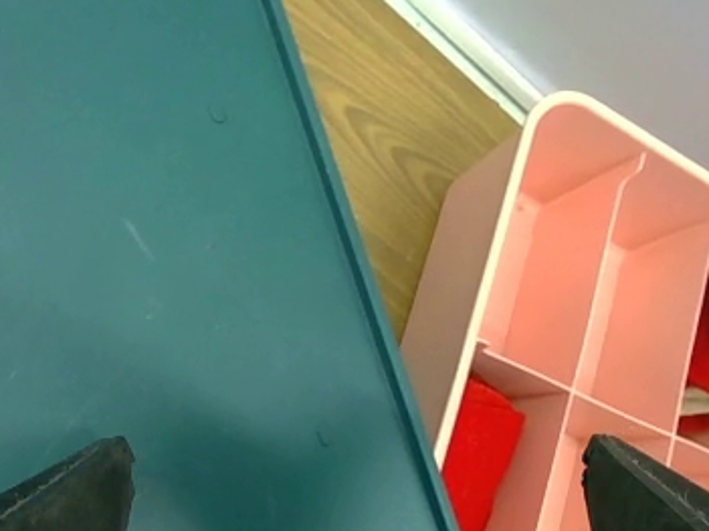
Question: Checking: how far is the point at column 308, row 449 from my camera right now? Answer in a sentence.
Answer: The range from the camera to the point at column 308, row 449 is 18.3cm.

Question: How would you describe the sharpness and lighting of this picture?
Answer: The picture is fairly bright but slightly soft, with a shadow across the lower part of the flat surface on the left.

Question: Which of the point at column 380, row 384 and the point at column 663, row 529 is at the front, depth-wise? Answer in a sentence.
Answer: Depth-wise, of the point at column 380, row 384 and the point at column 663, row 529, the nearer is the point at column 663, row 529.

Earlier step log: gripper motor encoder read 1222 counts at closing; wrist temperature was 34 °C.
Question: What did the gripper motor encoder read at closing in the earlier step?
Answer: The gripper motor encoder read 1222 counts at closing.

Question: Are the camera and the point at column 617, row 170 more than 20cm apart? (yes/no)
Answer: yes

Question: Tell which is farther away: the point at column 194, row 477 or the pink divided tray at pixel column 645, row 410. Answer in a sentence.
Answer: Depth comparison of the point at column 194, row 477 and the pink divided tray at pixel column 645, row 410: the farther is the pink divided tray at pixel column 645, row 410.

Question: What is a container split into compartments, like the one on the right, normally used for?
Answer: Sorting and storing small items

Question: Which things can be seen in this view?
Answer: A teal flat surface, a pink divided container with red items in it, a wood-grain surface, a pale strip along a grey-white area, and two dark gripper tips.

